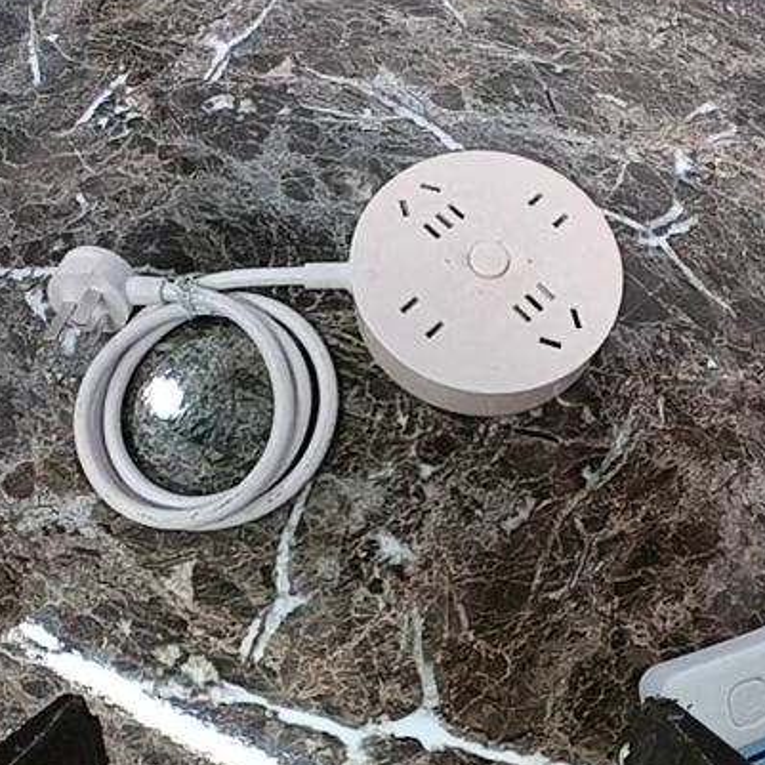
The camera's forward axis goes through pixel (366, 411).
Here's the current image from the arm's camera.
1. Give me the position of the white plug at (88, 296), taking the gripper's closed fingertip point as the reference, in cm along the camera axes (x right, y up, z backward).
-10.6, 9.6, -14.0
